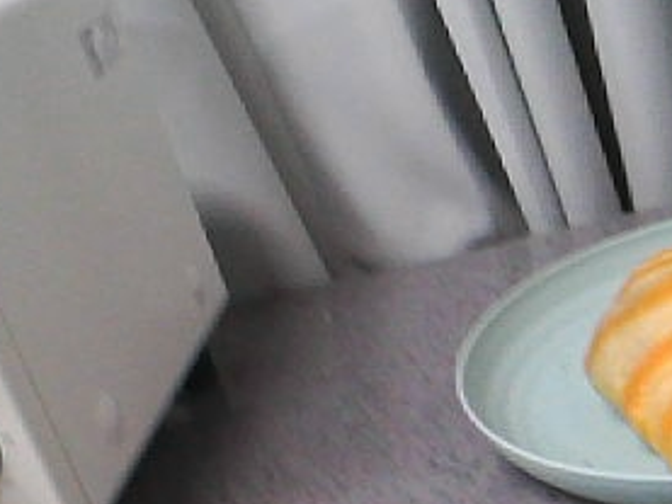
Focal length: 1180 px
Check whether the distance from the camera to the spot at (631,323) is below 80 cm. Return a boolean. true
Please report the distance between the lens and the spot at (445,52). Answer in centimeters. 62.8 cm
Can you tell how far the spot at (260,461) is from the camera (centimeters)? 48.7 cm
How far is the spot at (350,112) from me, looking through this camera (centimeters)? 63.8 cm
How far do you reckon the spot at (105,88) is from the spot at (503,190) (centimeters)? 24.8 cm
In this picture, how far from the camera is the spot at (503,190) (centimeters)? 65.4 cm
